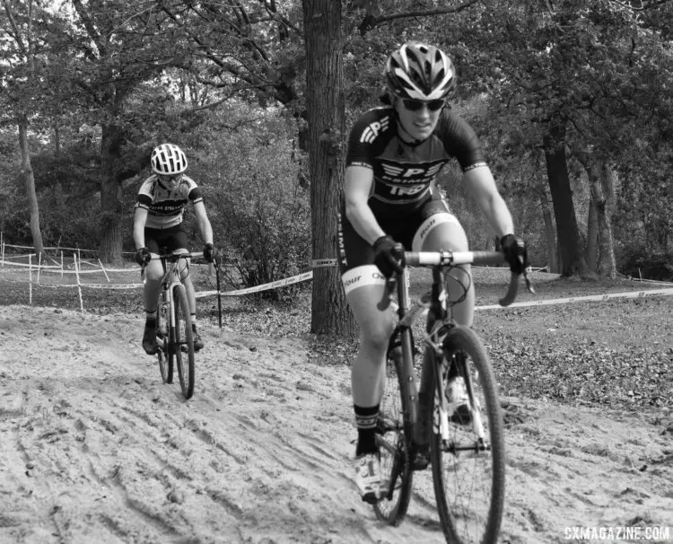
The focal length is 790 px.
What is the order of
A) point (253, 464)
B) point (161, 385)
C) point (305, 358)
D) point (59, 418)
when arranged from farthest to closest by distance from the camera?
point (305, 358), point (161, 385), point (59, 418), point (253, 464)

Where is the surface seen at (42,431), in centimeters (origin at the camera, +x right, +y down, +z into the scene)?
(-224, 121, 605)

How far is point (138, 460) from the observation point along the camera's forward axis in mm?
5336

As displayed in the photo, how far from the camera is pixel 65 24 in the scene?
20.2 m

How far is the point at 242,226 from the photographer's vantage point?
1525 centimetres

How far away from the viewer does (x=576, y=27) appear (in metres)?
15.6

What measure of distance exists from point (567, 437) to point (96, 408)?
3878 mm

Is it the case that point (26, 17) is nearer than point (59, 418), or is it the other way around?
point (59, 418)

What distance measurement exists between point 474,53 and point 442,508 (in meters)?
14.4

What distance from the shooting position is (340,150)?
33.3ft

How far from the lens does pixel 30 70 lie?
63.4 ft

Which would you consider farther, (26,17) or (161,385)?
(26,17)

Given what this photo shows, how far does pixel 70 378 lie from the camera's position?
821 cm

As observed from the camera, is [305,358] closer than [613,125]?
Yes

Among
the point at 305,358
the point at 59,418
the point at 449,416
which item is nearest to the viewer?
the point at 449,416

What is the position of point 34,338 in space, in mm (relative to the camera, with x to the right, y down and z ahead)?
(-4076, 903, 10711)

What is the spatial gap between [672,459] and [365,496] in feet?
7.29

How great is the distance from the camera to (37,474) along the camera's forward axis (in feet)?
16.6

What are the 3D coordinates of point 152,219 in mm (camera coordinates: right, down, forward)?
(-1932, -550, 8312)

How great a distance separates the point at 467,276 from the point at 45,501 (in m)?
2.75

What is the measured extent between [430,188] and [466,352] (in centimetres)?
131

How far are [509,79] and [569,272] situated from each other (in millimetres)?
8208

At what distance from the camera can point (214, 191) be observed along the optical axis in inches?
600
